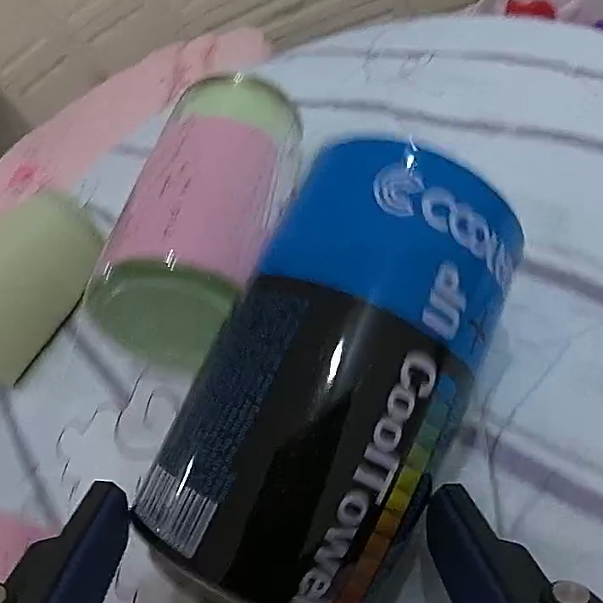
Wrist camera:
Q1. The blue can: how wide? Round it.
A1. About 0.06 m.

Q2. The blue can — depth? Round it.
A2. Roughly 0.10 m from the viewpoint.

